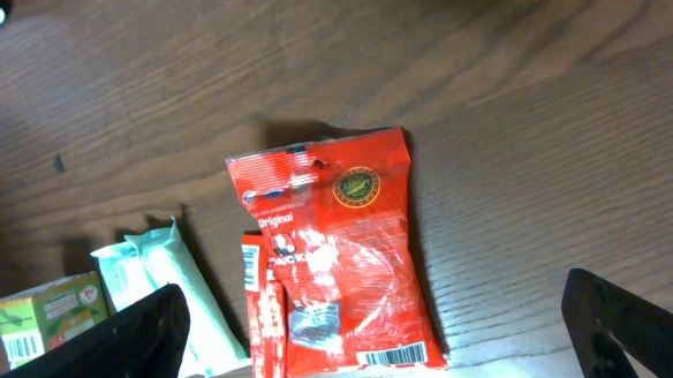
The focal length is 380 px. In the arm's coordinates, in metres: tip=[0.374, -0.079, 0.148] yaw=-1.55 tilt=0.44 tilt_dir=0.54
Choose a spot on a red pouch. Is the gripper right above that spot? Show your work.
Red pouch: at (265, 289)
Where the gripper would land: (420, 214)
Gap right in the image ≈ -0.109 m
Gap up in the image ≈ -0.059 m
Image right, in the arm's axes = (cos(yaw), sin(yaw)) = (cos(-1.55), sin(-1.55)) = (0.021, -1.000)
Image up, in the arm's axes = (-sin(yaw), cos(yaw)) = (1.000, 0.021)
Move = gap right × image right + gap up × image up = -0.109 × (0.021, -1.000) + (-0.059) × (1.000, 0.021) = (-0.061, 0.108) m
Goal = tip + move = (0.374, -0.079) + (-0.061, 0.108) = (0.313, 0.029) m
Distance to move = √((-0.061)² + 0.108²) = 0.124 m
Lined up (within 0.02 m)? 0.124 ≥ 0.02, so no
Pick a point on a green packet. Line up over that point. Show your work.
Green packet: at (50, 312)
Where the gripper would land: (420, 214)
Gap right in the image ≈ -0.268 m
Gap up in the image ≈ -0.078 m
Image right, in the arm's axes = (cos(yaw), sin(yaw)) = (cos(-1.55), sin(-1.55)) = (0.021, -1.000)
Image up, in the arm's axes = (-sin(yaw), cos(yaw)) = (1.000, 0.021)
Move = gap right × image right + gap up × image up = -0.268 × (0.021, -1.000) + (-0.078) × (1.000, 0.021) = (-0.084, 0.266) m
Goal = tip + move = (0.374, -0.079) + (-0.084, 0.266) = (0.290, 0.187) m
Distance to move = √((-0.084)² + 0.266²) = 0.279 m
Already lined up (within 0.02 m)? 0.279 ≥ 0.02, so no
